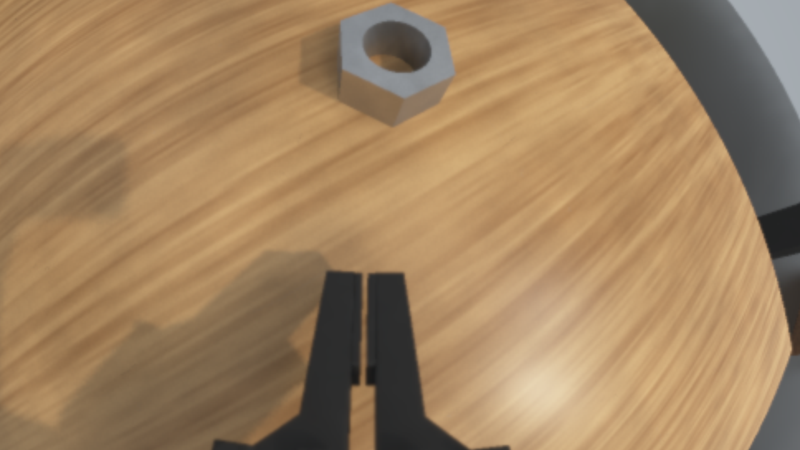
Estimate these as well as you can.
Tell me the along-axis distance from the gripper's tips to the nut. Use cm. 8.2 cm
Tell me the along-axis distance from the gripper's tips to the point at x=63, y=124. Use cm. 5.0 cm
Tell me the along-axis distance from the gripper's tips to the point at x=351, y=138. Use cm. 5.5 cm
